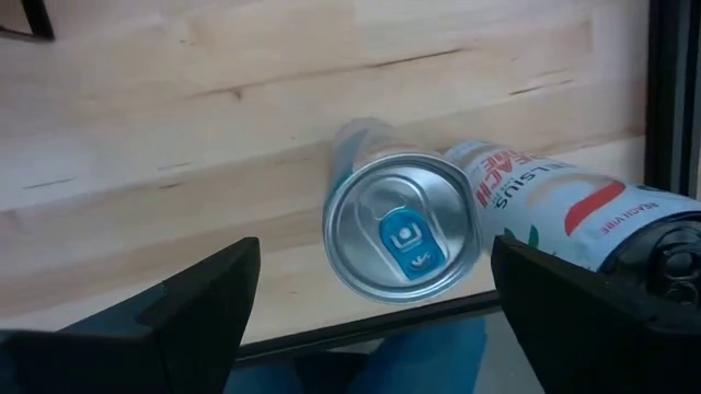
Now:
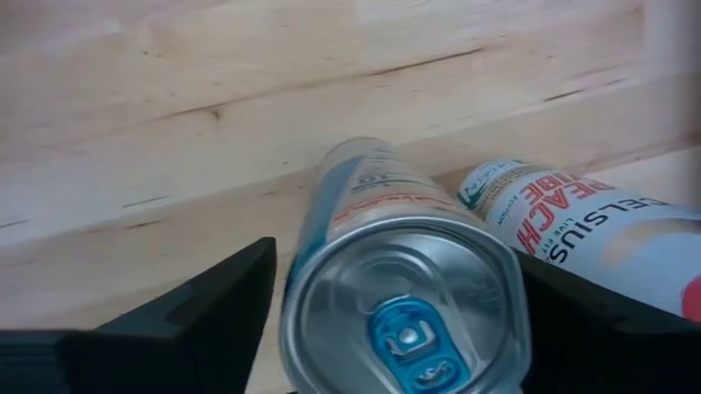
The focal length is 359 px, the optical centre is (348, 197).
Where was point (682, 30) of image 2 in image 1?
[622, 42]
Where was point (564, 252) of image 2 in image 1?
[505, 201]
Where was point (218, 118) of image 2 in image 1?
[240, 98]
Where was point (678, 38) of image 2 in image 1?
[618, 48]
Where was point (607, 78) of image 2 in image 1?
[561, 78]
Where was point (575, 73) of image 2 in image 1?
[536, 73]
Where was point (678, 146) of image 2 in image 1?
[617, 137]
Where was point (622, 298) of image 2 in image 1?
on the gripper
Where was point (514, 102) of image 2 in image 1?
[485, 94]
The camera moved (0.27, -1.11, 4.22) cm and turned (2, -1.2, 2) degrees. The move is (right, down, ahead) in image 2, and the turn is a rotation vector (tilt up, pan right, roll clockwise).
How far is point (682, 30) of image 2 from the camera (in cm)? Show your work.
Match in image 1: (622, 42)
Lens distortion: small
With the camera's turn undone = (622, 42) rotated by (-2, 1.2, -2) degrees = (624, 45)
Parallax in x = 624 - 682 = -58 px
Pixels from centre = 624 - 348 = 276 px
Depth = (focal length * move right - pixels from centre * move ahead) / parallax = (359 * 0.27 - 276 * 4.22) / (-58) = (96.93 - 1164.72) / (-58) = -1067.79 / (-58) = 18.4 cm
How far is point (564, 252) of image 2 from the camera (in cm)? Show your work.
Match in image 1: (505, 201)
Lens distortion: small
With the camera's turn undone = (505, 201) rotated by (-2, 1.2, -2) degrees = (514, 208)
Parallax in x = 514 - 564 = -50 px
Pixels from centre = 514 - 348 = 166 px
Depth = (focal length * move right - pixels from centre * move ahead) / parallax = (359 * 0.27 - 166 * 4.22) / (-50) = (96.93 - 700.52) / (-50) = -603.59 / (-50) = 12.1 cm
